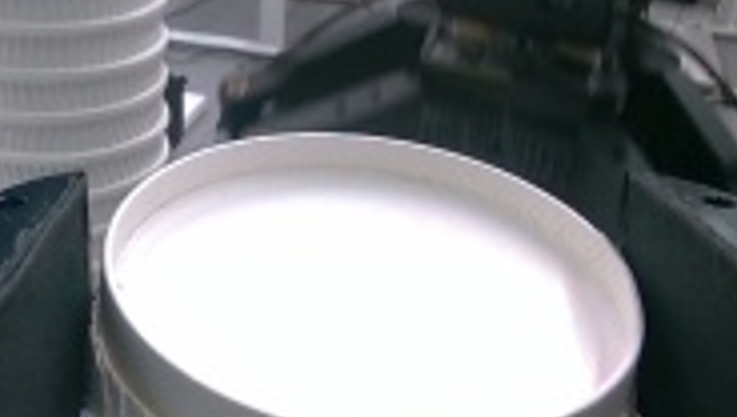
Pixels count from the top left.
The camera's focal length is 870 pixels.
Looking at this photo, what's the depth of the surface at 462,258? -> approx. 101 millimeters
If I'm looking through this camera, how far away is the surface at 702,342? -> approx. 92 millimeters
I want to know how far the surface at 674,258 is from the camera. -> approx. 98 millimeters
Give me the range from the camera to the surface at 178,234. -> approx. 98 millimeters
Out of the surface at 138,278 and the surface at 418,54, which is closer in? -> the surface at 138,278
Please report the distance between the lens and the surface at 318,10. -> approx. 3304 millimeters
